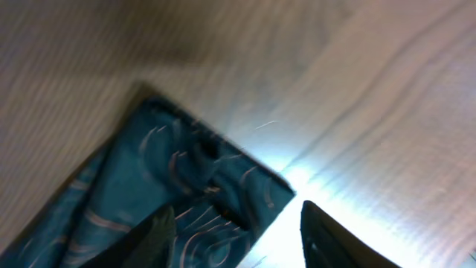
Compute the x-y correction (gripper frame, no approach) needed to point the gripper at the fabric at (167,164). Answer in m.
0.052 metres left; 0.027 metres down
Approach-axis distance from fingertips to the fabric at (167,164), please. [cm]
8.5 centimetres
